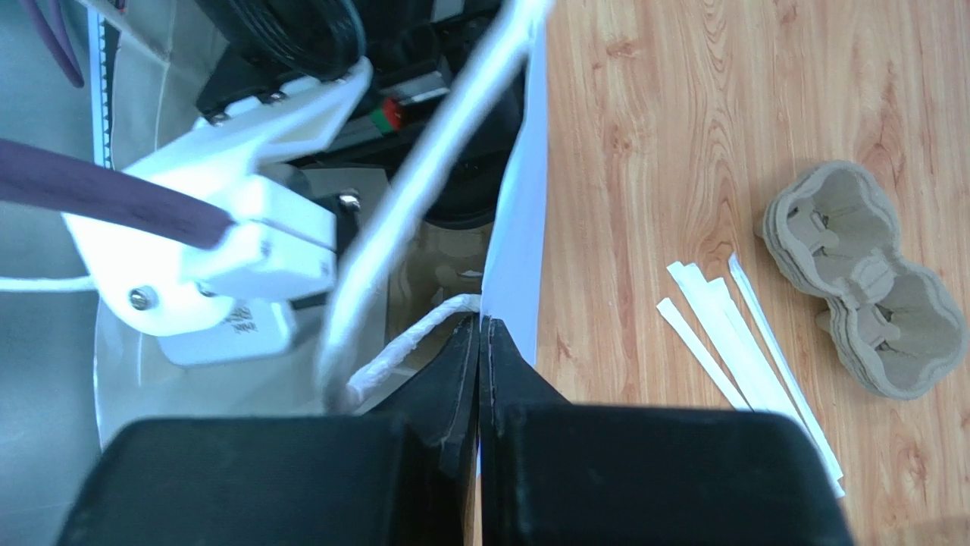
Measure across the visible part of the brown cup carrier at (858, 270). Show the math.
True size: about 21.2 cm
Edge pixels: (798, 181), (934, 383)
Size in pixels = sqrt((934 - 798)^2 + (383 - 181)^2) = 244 px
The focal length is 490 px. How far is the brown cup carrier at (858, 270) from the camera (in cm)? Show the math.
Depth = focal length * true size / size in pixels = 490 * 21.2 / 244 = 42.6 cm
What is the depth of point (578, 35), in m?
0.45
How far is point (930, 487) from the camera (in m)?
0.48
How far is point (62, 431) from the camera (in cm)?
37.1
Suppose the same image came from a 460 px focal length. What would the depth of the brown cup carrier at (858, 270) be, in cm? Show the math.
Depth = focal length * true size / size in pixels = 460 * 21.2 / 244 = 40.0 cm
